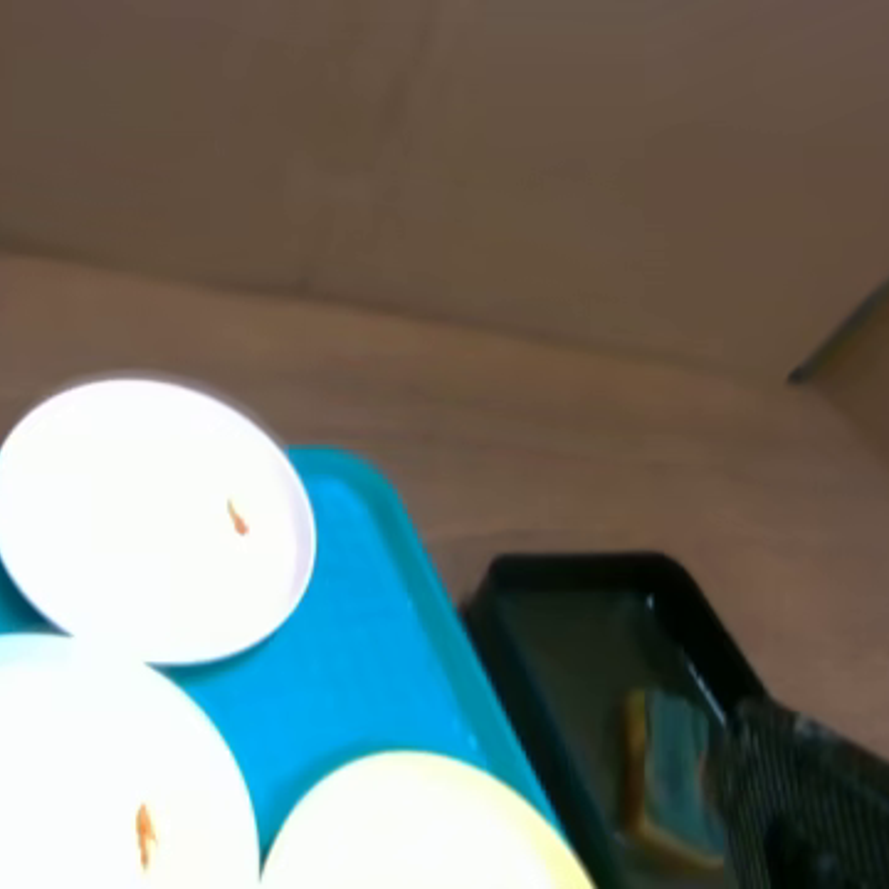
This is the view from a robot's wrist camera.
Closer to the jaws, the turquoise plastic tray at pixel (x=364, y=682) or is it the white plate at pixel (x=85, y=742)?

white plate

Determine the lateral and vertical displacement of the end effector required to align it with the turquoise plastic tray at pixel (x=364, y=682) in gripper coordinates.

right: 0.7 inches and down: 9.9 inches

